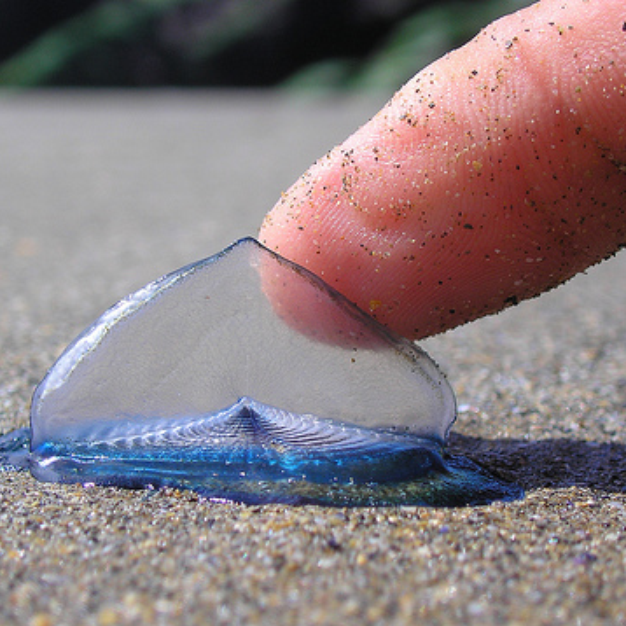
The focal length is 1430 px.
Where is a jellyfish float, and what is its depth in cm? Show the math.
Location: (249, 396)
Edge pixels: (39, 385), (453, 411)
Span in pixels = √((453 - 39)² + (411 - 385)²) = 415 px
Physical span ≈ 3.0 cm
Distance = focal length · physical span / span in pixels = 1430 · 3.0 / 415 = 10.3 cm
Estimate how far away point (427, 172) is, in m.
0.102
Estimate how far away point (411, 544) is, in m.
0.090
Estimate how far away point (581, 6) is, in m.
0.101
